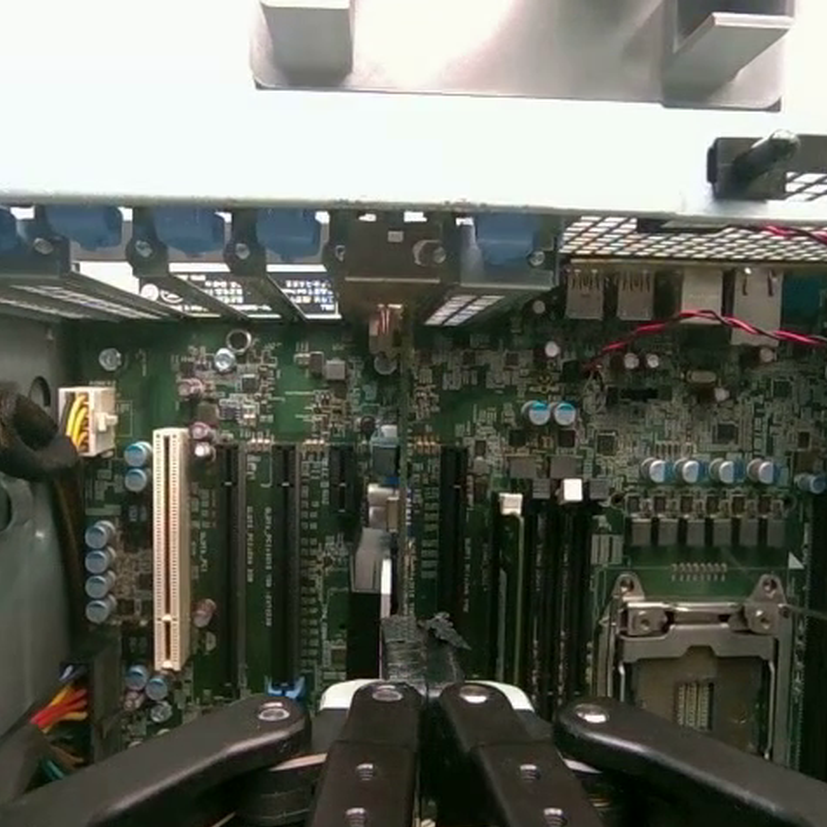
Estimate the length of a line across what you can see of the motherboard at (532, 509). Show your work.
Physical size ≈ 27.3 cm
Endpoints: (86, 495), (811, 519)
Size in the image = √((811 − 86)² + (519 − 495)²) = 725 px
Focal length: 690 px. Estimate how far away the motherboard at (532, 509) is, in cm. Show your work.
Depth = focal length × physical size ÷ size in the image = 690 × 27.3 ÷ 725 = 26.0 cm
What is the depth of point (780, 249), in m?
0.20
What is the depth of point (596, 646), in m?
0.26
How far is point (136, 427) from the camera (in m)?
0.25
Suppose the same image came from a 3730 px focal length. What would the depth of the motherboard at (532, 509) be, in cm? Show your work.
Depth = focal length × physical size ÷ size in the image = 3730 × 27.3 ÷ 725 = 140.5 cm
